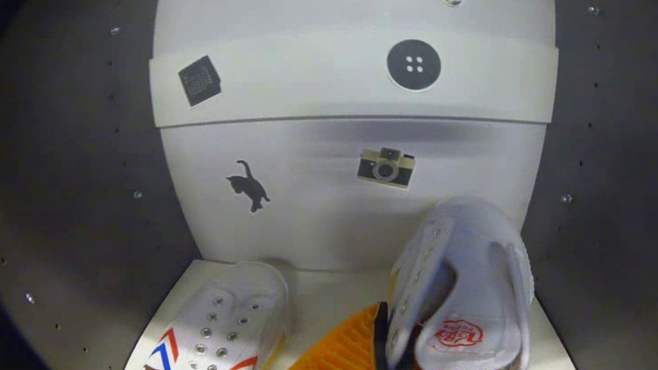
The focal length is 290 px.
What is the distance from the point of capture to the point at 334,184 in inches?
9.34

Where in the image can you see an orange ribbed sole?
[346, 352]

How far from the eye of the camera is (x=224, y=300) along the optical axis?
0.662 ft

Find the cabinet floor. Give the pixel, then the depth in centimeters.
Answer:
(320, 296), 24.4 centimeters

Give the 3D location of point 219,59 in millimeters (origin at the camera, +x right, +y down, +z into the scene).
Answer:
(-94, -112, 205)

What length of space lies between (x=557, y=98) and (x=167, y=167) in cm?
34.9

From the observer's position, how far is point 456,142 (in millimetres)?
205

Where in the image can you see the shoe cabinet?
(87, 148)

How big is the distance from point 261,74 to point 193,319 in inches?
8.25

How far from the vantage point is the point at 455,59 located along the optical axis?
178 millimetres

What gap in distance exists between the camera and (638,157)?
0.283 ft

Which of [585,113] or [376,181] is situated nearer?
[585,113]

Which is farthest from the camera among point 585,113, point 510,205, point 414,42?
point 510,205

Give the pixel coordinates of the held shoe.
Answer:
(465, 291)

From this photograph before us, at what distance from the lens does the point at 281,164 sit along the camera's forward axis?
237mm

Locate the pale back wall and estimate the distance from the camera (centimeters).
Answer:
[320, 210], 25.2 centimeters

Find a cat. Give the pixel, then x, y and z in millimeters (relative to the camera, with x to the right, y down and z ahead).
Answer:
[249, 185], at (-70, 1, 252)

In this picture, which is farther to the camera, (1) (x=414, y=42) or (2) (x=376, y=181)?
(2) (x=376, y=181)

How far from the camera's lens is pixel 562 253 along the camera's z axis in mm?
161

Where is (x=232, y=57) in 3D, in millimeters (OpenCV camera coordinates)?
(-82, -112, 203)

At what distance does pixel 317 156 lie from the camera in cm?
22.9

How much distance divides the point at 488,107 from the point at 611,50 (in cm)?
10.8

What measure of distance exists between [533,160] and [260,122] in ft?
0.74
